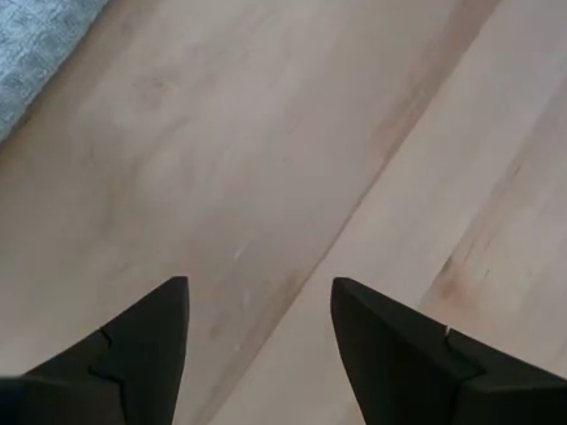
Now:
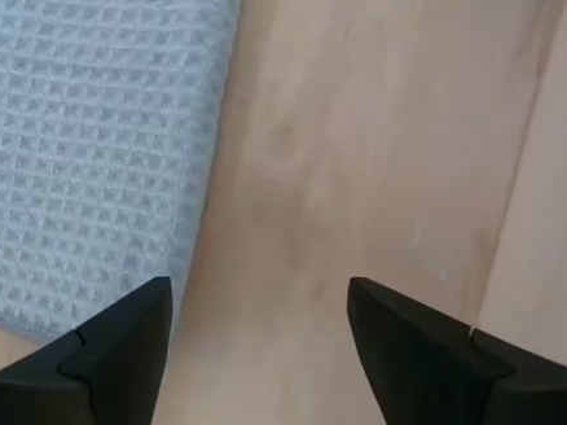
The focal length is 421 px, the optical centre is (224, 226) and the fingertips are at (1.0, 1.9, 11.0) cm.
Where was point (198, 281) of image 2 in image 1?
out of view
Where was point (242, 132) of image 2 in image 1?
[110, 61]
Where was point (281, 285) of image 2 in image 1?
[76, 249]
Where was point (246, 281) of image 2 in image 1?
[33, 230]
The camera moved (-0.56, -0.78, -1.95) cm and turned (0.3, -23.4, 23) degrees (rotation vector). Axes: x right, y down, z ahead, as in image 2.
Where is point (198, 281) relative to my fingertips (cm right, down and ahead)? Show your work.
Match in image 1: out of view, so can't triangulate
Depth by eye ≈ 15.3 cm
Right of the camera = (x − centre x) × depth / focal length = (198 − 224) × 15.3 / 421 = -0.9 cm
Down from the camera = (y − centre y) × depth / focal length = (281 − 226) × 15.3 / 421 = 2.0 cm
Offset = (right, down, depth) − fingertips = (-0.9, 2.0, 15.3) − (1.0, 1.9, 11.0) = (-1.9, 0.1, 4.3) cm
Is that point where the fingertips would close? no
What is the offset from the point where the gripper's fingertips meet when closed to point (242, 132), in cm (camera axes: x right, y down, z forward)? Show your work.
Match in image 1: (110, 61)
Lens distortion: small
With the camera's turn undone = (110, 61) rotated by (-0.3, 23.4, -23) degrees = (229, 93)
Parallax in y = 93 − 132 = -39 px
Pixels from centre = 93 − 226 = -133 px
Depth = (focal length × move down − pixels from centre × move ahead) / parallax = (421 × (-0.78) − (-133) × (-1.95)) / (-39) = (-328.38 − 259.35) / (-39) = -587.73 / (-39) = 15.1 cm
Right of the camera = (x − centre x) × depth / focal length = (242 − 224) × 15.1 / 421 = 0.6 cm
Down from the camera = (y − centre y) × depth / focal length = (132 − 226) × 15.1 / 421 = -3.4 cm
Offset = (right, down, depth) − fingertips = (0.6, -3.4, 15.1) − (1.0, 1.9, 11.0) = (-0.4, -5.3, 4.1) cm
Is that point where the fingertips would close? no
